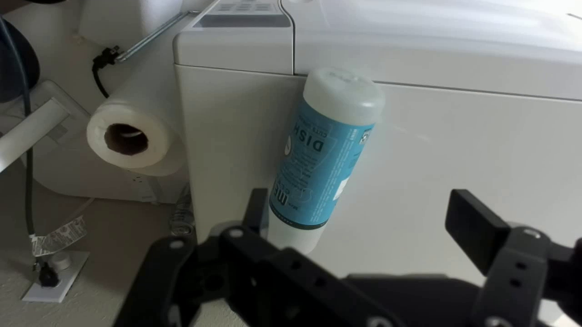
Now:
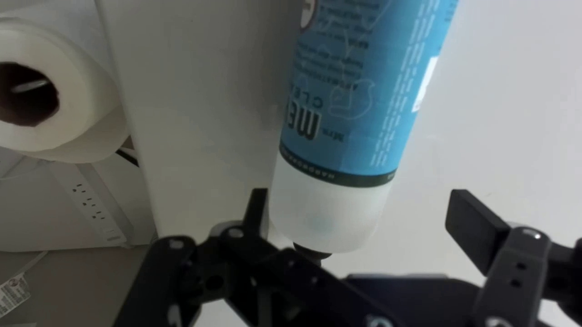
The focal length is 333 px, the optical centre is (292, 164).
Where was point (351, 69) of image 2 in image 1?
[302, 183]
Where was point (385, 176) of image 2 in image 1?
[318, 225]
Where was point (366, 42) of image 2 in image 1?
[309, 175]
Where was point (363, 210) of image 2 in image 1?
[307, 239]
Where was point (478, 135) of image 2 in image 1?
[387, 198]
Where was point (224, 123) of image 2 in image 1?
[241, 174]
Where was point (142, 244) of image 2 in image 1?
[168, 202]
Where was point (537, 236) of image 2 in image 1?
on the gripper
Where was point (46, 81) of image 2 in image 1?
[141, 133]
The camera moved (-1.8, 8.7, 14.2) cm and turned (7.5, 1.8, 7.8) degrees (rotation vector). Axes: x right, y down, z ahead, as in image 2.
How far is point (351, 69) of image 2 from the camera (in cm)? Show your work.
Match in image 1: (302, 183)
Lens distortion: small
Without the rotation = (302, 183) rotated by (-7.5, -1.8, -7.8) degrees = (297, 226)
Shift in y = 226 − 69 = 157 px
Pixels from centre = 226 − 164 = 62 px
Depth = (focal length × move down − pixels from centre × move ahead) / shift = (333 × 8.7 − 62 × 14.2) / 157 = (2897.1 − 880.4) / 157 = 2016.7 / 157 = 12.8 cm
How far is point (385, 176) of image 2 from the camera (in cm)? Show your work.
Match in image 1: (318, 225)
Lens distortion: small
Without the rotation = (318, 225) rotated by (-7.5, -1.8, -7.8) degrees = (319, 268)
Shift in y = 268 − 176 = 92 px
Pixels from centre = 268 − 164 = 104 px
Depth = (focal length × move down − pixels from centre × move ahead) / shift = (333 × 8.7 − 104 × 14.2) / 92 = (2897.1 − 1476.8) / 92 = 1420.3 / 92 = 15.4 cm
